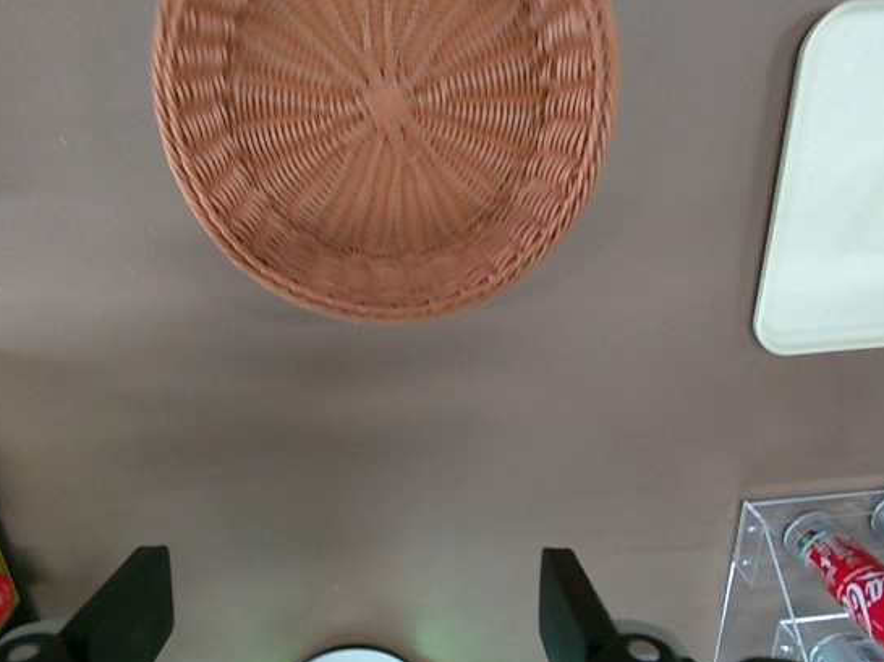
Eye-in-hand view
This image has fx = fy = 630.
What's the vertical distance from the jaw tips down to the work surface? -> 35.1 cm
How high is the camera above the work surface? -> 48.1 cm
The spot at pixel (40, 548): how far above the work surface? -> 0.0 cm
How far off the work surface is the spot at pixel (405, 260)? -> 1.6 cm
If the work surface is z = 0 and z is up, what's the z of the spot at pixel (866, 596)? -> 11.1 cm
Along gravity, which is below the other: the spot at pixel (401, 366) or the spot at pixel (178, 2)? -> the spot at pixel (401, 366)
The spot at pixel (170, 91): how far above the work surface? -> 5.7 cm
